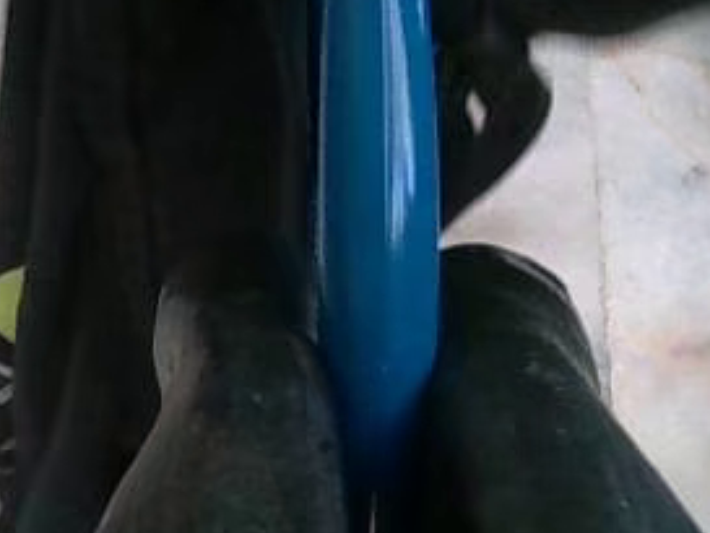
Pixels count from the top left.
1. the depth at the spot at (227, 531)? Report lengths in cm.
about 5.9 centimetres
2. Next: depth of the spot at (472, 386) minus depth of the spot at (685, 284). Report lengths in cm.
about -101.3 centimetres
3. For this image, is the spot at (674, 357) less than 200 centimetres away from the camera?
yes
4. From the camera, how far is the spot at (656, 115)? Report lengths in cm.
about 120.4 centimetres
